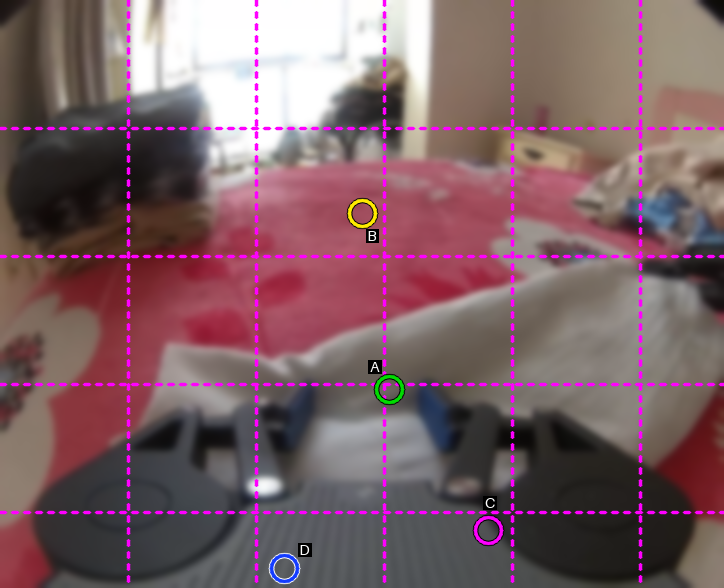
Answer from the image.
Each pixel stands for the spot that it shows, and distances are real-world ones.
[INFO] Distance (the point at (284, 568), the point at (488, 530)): 3.5 centimeters
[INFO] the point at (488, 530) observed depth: 4.8 centimeters
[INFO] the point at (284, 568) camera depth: 4.1 centimeters
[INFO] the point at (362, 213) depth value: 40.9 centimeters
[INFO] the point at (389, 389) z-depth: 15.6 centimeters
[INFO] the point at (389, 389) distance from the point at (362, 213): 29.8 centimeters
